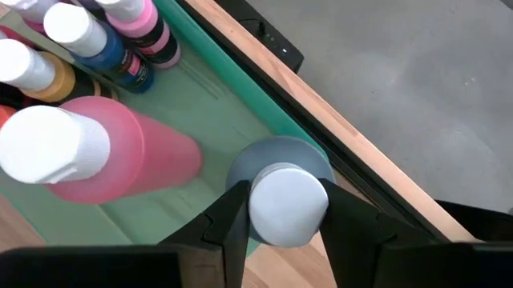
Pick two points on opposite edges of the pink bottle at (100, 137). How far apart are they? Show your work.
True size ~ 4.7 cm
Opposite edges: (100, 97), (100, 202)
Size in pixels = 202 - 97 = 105 px
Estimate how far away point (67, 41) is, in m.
0.154
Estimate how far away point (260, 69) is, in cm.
24.9
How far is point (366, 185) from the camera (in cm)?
23.8
